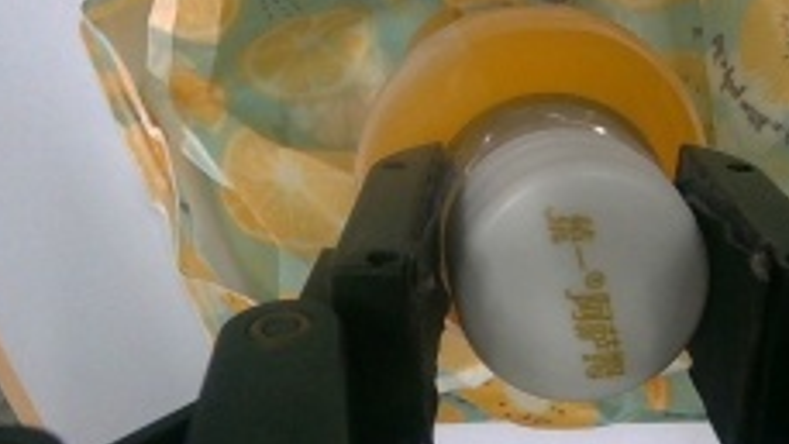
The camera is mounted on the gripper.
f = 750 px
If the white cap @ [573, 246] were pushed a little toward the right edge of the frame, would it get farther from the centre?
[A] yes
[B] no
A
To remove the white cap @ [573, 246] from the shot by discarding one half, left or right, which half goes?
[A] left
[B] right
B
